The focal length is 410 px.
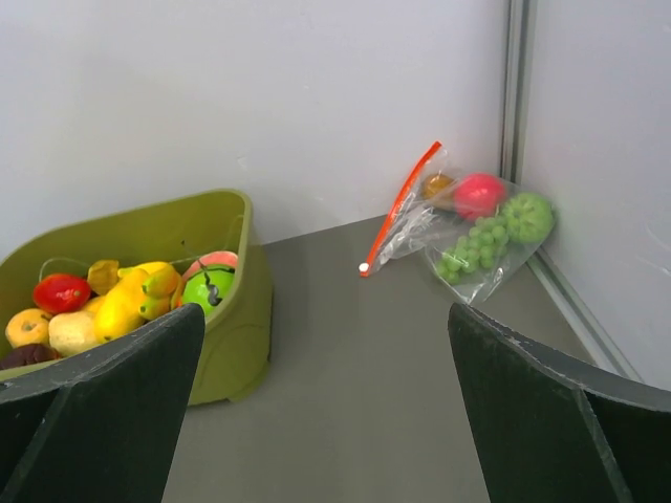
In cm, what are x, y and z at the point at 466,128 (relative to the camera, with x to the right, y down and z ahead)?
(21.0, -20.4, 65.8)

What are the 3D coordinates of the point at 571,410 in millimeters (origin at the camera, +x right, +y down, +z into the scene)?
(43, 28, 74)

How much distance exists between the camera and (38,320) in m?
0.56

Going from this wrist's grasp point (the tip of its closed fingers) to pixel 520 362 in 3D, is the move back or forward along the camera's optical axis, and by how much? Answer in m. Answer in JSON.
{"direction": "back", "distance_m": 0.055}

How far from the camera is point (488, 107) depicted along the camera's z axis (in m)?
0.64

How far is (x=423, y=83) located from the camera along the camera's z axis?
1.992ft

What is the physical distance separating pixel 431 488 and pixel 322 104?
515 millimetres

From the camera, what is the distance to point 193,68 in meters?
0.56

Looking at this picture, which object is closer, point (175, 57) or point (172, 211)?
point (175, 57)

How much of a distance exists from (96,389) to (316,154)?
24.06 inches

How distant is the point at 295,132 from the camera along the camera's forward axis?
63.4 centimetres

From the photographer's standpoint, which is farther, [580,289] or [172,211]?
[172,211]

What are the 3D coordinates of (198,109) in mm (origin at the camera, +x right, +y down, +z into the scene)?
(-200, -213, 597)

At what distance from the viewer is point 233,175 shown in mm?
669

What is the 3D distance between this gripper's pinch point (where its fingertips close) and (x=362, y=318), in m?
0.44

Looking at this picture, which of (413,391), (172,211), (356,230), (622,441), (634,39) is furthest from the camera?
(356,230)

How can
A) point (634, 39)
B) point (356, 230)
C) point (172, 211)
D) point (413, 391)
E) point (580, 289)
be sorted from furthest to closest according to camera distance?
point (356, 230) > point (172, 211) > point (580, 289) > point (413, 391) > point (634, 39)

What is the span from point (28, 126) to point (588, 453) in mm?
743

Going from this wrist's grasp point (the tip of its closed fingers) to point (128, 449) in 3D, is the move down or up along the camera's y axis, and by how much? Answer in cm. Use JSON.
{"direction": "down", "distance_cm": 2.5}

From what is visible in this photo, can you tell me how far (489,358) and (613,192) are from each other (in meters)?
0.44

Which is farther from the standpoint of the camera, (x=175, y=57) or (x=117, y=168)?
(x=117, y=168)

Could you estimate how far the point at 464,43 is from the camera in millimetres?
577

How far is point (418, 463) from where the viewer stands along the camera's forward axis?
423mm

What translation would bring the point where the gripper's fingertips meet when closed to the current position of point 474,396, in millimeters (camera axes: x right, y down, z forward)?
(46, 23, -26)

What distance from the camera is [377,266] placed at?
64.1 cm

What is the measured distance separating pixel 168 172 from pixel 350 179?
29.6 centimetres

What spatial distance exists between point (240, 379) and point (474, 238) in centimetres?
37.4
